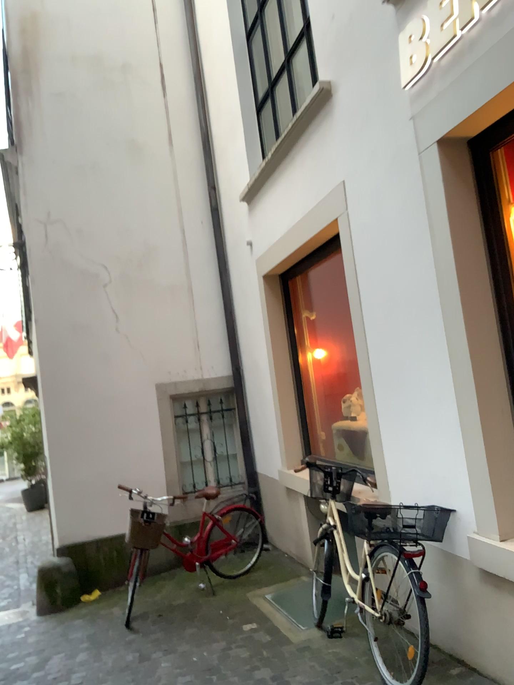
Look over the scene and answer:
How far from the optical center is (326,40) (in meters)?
3.77

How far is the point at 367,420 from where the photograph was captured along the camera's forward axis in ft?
12.3

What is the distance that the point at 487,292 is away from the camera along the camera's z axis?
2.78 meters

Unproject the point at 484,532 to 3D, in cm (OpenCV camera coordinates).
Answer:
(110, 95, 276)

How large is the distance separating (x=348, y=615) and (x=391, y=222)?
101 inches

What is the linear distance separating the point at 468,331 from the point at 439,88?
46.0 inches

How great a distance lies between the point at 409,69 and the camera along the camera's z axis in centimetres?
294

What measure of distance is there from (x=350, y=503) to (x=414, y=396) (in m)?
0.75

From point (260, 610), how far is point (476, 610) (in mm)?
2055

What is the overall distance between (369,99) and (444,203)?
964mm

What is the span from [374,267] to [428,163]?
816 millimetres

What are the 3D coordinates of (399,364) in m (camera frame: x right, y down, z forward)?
(0.84, 0.17, 3.35)

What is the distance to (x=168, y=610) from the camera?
15.9 feet

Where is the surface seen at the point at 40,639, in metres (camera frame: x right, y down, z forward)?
(-1.74, 2.46, 4.61)

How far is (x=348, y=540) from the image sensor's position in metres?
3.50

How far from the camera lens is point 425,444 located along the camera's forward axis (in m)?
3.15

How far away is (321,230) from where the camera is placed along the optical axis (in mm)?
4203

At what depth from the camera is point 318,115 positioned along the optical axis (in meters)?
4.09
